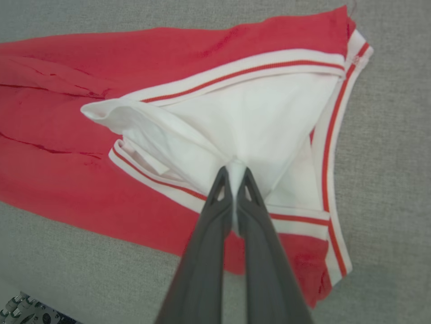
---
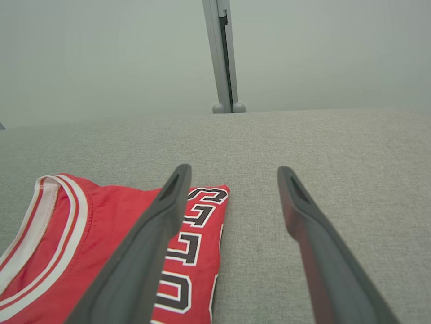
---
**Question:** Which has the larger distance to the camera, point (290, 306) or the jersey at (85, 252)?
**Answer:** the jersey at (85, 252)

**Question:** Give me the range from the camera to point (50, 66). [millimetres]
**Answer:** 736 mm

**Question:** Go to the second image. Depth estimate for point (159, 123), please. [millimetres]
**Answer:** 437 mm

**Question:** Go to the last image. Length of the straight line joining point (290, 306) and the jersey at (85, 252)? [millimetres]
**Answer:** 183 mm

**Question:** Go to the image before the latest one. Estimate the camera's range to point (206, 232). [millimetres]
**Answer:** 70 mm

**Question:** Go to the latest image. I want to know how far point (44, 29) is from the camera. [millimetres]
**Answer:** 659 mm

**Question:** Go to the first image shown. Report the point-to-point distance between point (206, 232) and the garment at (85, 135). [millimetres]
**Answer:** 170 mm

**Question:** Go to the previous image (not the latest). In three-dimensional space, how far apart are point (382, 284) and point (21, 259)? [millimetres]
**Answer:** 312 mm

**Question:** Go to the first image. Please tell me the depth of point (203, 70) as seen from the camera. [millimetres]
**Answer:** 156 mm

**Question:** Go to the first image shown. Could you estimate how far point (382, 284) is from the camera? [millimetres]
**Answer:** 120 mm

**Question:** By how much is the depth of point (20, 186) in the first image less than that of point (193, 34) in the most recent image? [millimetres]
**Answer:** 378 mm

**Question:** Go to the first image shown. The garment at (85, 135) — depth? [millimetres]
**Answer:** 194 mm

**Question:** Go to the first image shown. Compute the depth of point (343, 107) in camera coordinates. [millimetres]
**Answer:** 132 mm

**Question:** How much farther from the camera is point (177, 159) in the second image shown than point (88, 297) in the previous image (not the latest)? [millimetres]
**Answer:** 129 mm

